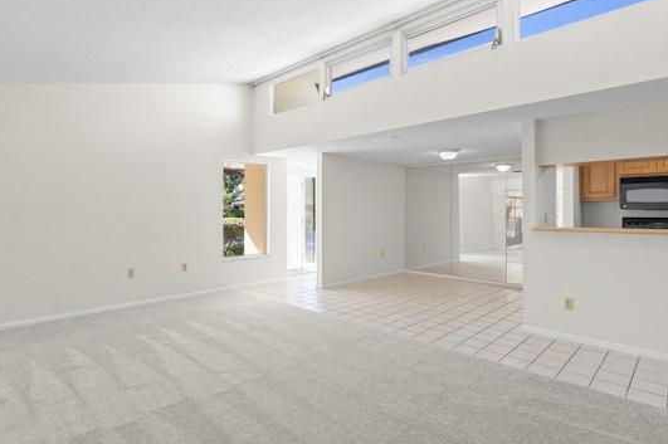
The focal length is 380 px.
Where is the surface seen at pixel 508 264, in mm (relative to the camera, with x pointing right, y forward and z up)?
(3509, 7575, -850)

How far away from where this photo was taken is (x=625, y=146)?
10.7ft

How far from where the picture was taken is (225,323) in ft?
14.2

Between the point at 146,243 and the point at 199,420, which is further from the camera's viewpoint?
the point at 146,243

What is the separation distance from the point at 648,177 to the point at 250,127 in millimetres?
5612

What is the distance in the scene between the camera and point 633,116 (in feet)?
10.5

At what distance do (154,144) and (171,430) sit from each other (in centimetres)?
419

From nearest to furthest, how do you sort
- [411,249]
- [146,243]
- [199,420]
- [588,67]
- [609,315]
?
1. [199,420]
2. [588,67]
3. [609,315]
4. [146,243]
5. [411,249]

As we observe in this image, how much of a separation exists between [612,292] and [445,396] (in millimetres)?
2010

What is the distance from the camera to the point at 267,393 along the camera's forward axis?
268 cm

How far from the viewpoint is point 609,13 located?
2.72 m

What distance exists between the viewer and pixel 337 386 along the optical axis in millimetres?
2763

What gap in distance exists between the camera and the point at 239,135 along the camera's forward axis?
6293 millimetres

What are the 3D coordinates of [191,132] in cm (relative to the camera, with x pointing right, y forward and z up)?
(-212, 576, 134)

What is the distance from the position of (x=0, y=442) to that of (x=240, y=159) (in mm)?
4716

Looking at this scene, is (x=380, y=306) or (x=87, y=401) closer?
(x=87, y=401)

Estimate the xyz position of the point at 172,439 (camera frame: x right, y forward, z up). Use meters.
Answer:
(-0.88, 2.17, -1.19)

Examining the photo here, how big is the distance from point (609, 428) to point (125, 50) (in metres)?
4.76

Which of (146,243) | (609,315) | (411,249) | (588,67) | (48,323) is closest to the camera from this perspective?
(588,67)

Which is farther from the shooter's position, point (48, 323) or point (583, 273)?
point (48, 323)

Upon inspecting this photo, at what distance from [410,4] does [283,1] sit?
4.35 ft

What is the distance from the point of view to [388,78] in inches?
169

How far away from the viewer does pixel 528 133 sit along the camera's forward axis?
3760 millimetres
